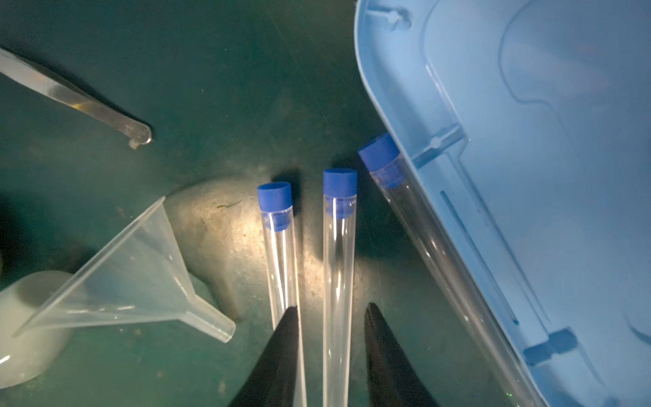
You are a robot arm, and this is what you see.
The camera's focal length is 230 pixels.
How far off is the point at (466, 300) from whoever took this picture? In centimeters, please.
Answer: 11.4 cm
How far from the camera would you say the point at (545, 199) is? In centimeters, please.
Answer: 9.7 cm
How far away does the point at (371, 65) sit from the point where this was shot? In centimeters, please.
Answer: 9.2 cm
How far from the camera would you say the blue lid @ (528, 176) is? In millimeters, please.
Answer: 96 mm
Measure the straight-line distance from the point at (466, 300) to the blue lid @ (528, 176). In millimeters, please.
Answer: 62 mm
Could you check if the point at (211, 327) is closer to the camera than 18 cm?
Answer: yes
